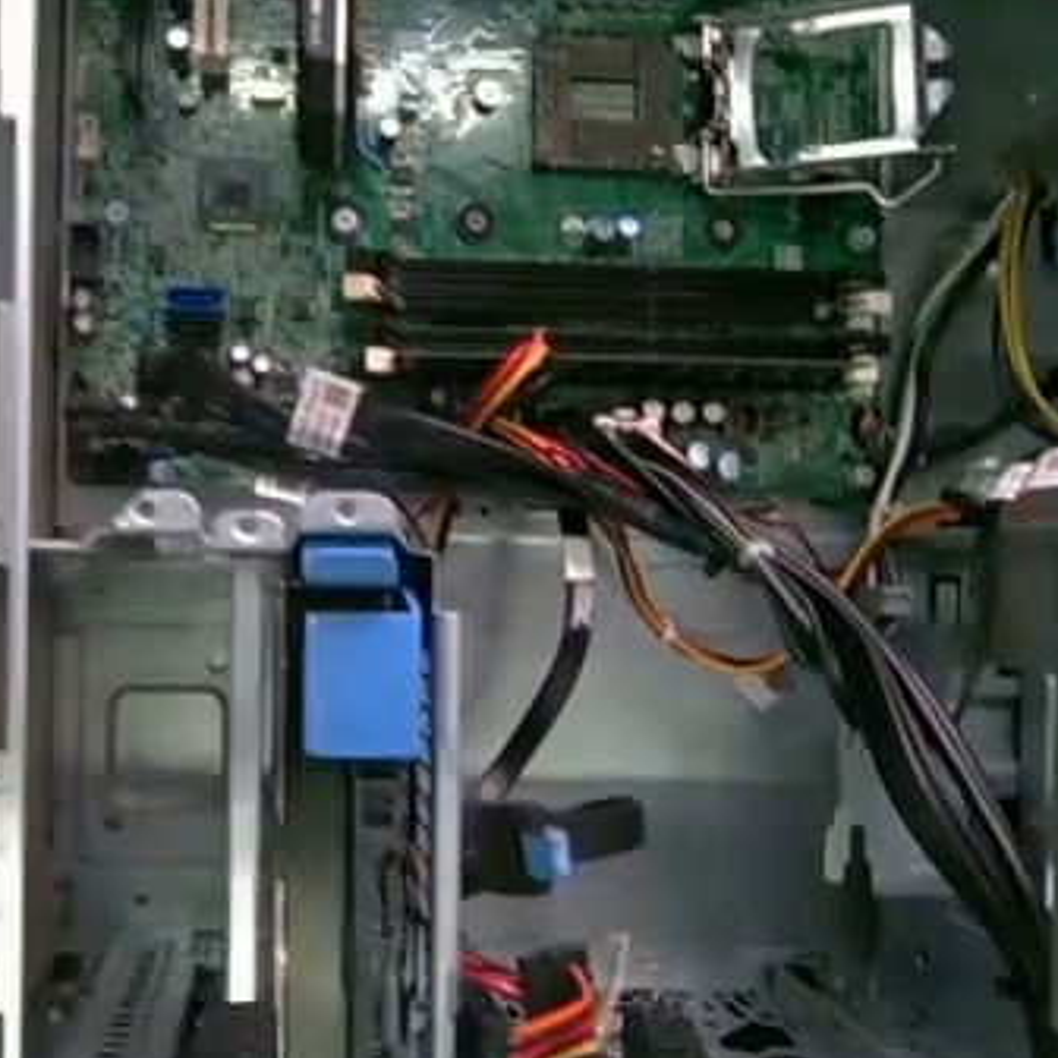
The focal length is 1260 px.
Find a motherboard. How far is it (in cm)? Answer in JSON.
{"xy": [414, 108], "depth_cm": 36.9}
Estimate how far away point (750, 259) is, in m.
0.375
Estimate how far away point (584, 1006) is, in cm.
23.7
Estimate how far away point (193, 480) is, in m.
0.361
